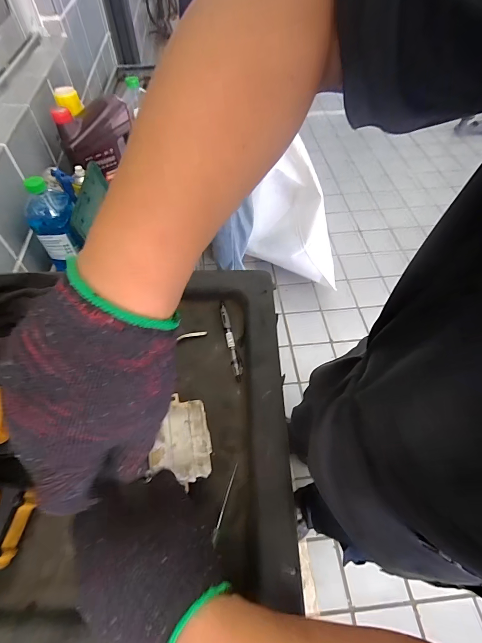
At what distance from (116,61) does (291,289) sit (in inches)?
54.31

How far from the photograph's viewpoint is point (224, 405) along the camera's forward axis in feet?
1.380

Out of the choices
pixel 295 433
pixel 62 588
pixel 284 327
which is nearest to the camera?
pixel 62 588

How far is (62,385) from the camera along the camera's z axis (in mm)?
144

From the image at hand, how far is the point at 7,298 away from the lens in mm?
417

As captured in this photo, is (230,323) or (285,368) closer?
(230,323)

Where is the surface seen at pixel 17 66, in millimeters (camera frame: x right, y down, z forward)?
(-668, -751, 974)

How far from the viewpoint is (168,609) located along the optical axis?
0.183 meters

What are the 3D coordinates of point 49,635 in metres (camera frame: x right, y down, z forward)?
(-0.170, 0.281, 0.251)

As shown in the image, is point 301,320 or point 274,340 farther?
point 301,320

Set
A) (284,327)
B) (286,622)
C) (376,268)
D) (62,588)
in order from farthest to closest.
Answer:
(376,268)
(284,327)
(62,588)
(286,622)

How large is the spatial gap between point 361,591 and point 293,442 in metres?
0.586

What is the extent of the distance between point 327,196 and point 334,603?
2.259 m

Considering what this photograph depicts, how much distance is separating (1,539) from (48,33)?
1623 millimetres

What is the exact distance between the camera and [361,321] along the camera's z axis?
165.2 centimetres

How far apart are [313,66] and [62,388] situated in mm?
236

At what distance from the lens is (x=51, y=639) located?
24.9cm

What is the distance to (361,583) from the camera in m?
1.032

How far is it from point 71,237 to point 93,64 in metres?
1.216

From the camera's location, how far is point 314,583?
1.007 m

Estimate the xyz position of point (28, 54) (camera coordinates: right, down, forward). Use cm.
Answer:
(-63.8, -79.2, 98.5)

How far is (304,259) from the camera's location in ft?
5.626

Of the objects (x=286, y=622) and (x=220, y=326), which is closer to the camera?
(x=286, y=622)
